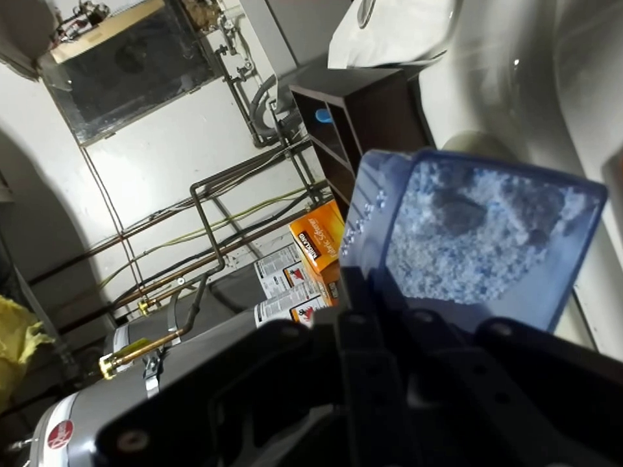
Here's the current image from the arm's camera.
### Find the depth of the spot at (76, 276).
About 281.4 centimeters

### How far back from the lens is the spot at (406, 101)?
About 38.1 centimeters

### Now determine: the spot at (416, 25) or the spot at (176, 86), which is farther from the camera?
The spot at (176, 86)

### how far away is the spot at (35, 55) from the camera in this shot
About 277.6 centimeters

